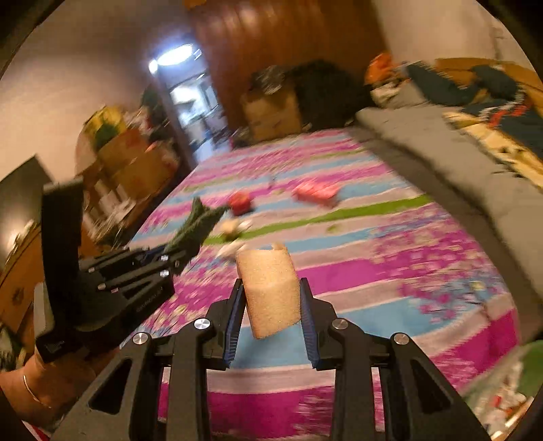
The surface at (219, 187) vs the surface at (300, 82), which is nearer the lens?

Closer: the surface at (219, 187)

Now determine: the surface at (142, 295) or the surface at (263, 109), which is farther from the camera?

Looks like the surface at (263, 109).

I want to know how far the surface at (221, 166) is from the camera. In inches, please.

Around 44.5 in.

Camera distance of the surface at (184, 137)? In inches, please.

About 89.0 in.

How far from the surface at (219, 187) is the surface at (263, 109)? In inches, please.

About 42.3 in apart.

